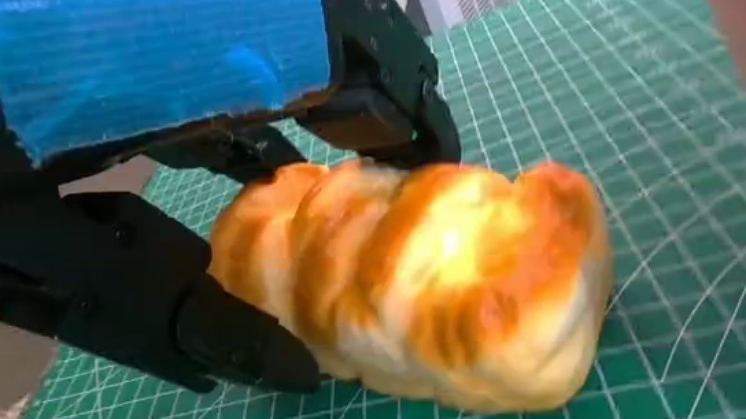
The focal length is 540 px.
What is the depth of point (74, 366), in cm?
22.8
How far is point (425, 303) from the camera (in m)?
0.122
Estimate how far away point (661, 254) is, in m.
0.139
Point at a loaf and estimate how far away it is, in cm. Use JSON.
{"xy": [431, 278], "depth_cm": 12.3}
